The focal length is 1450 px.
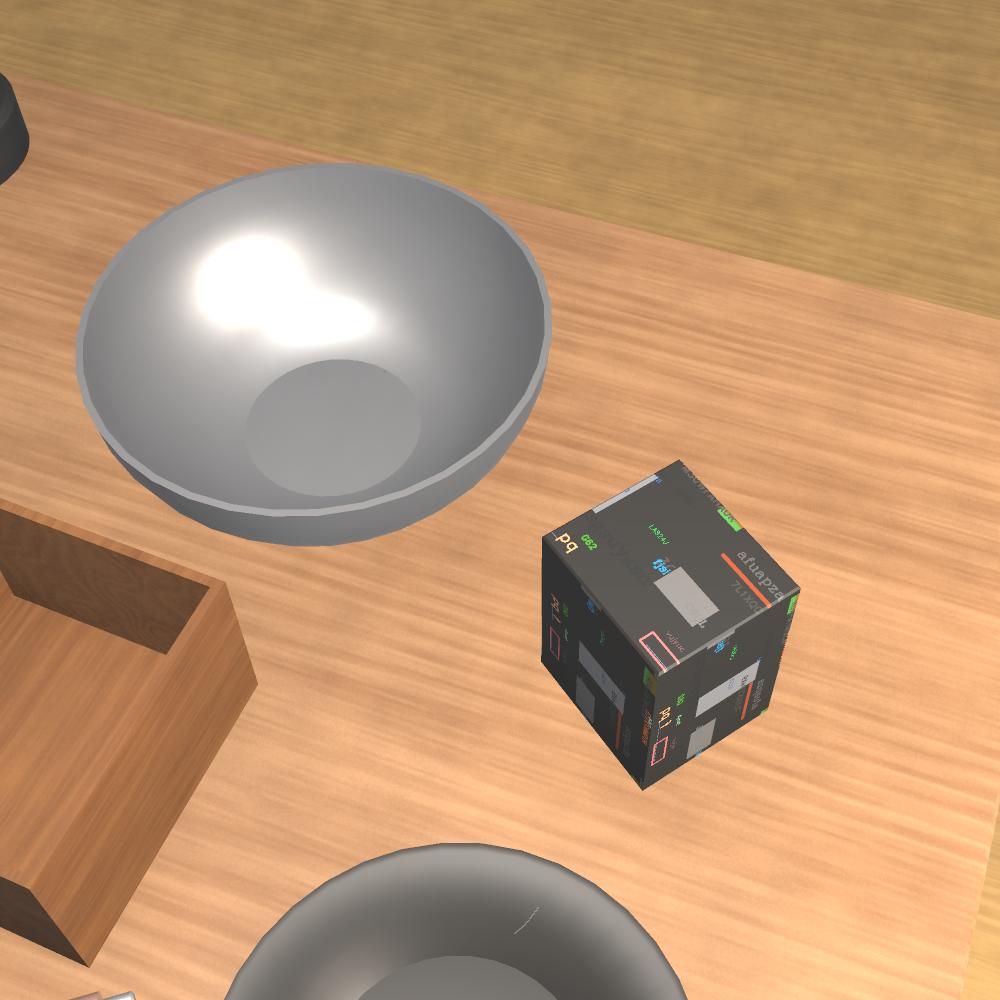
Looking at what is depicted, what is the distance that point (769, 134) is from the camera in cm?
172.7

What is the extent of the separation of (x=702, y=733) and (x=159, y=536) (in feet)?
0.789

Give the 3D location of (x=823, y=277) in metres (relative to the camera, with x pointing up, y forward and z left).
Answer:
(0.105, 0.688, -0.153)

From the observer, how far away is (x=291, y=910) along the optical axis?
494 mm

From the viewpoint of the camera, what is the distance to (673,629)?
47.5 cm

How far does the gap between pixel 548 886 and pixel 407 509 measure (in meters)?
0.145

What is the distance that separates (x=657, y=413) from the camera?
0.641 m

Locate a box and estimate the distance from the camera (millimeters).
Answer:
(663, 621), 476 millimeters

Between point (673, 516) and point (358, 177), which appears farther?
point (358, 177)

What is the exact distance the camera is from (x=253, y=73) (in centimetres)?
181.3

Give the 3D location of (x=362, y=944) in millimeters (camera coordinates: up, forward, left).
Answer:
(-151, 494, 47)

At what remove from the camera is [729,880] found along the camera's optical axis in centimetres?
51.5

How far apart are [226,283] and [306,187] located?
56 millimetres

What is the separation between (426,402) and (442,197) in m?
0.089

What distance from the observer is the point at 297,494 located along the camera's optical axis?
0.614m

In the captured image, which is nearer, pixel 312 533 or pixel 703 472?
pixel 312 533

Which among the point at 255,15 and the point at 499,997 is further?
the point at 255,15

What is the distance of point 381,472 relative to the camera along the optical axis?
2.034ft
